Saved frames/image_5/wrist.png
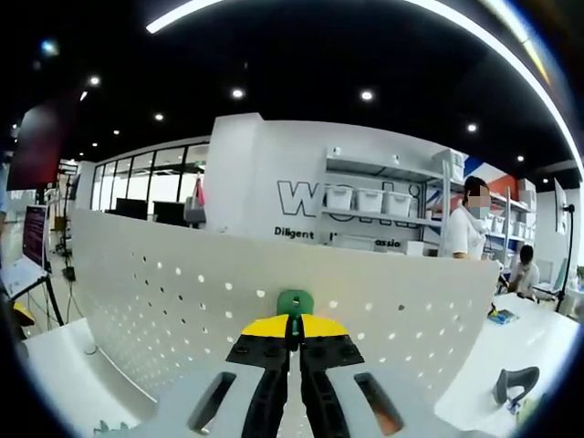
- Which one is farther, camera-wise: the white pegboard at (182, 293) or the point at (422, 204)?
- The point at (422, 204), it's more distant.
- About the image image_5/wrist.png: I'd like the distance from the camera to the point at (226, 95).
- 2.41 metres, roughly.
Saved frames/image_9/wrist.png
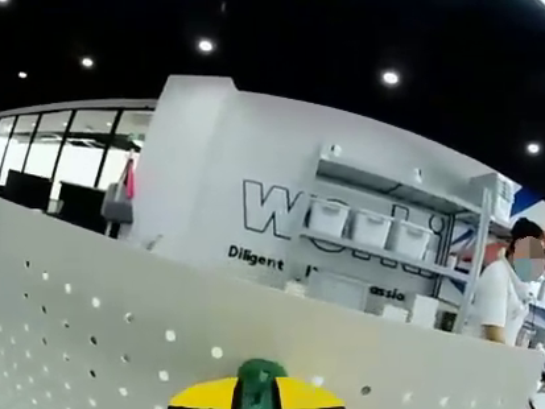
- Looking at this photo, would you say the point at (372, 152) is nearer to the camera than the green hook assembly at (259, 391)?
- nope
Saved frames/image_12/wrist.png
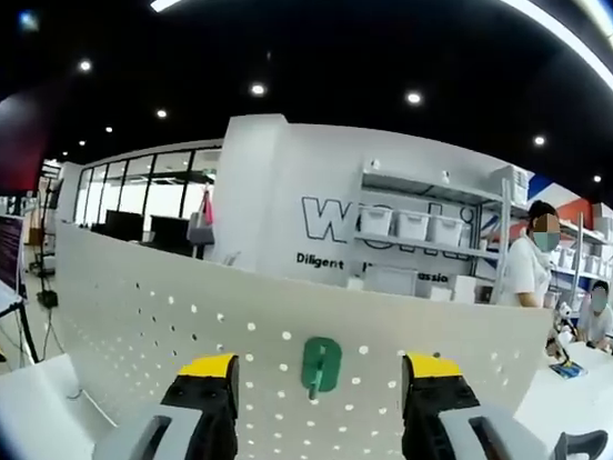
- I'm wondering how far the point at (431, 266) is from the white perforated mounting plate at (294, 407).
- About 2.58 metres apart.
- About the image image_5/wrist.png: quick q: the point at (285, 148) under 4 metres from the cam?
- yep
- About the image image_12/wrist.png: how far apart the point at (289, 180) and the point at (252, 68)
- That's roughly 1.51 metres.
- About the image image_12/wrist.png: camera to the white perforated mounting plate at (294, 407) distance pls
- Somewhere near 0.14 metres.
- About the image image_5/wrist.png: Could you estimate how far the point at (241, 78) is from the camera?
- 2.06 metres or so.
